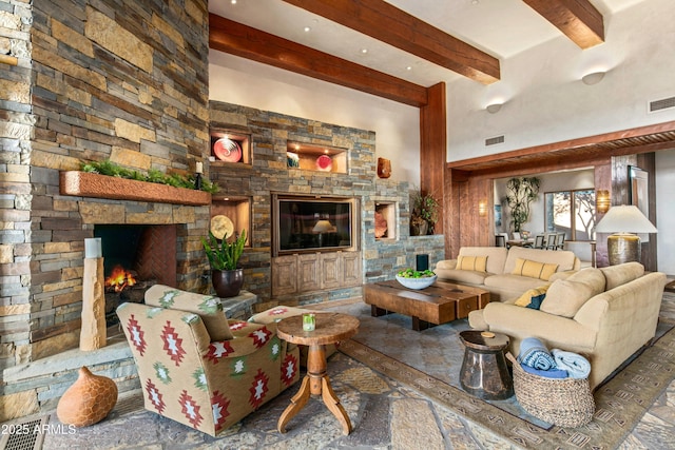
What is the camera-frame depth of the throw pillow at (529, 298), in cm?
301.4
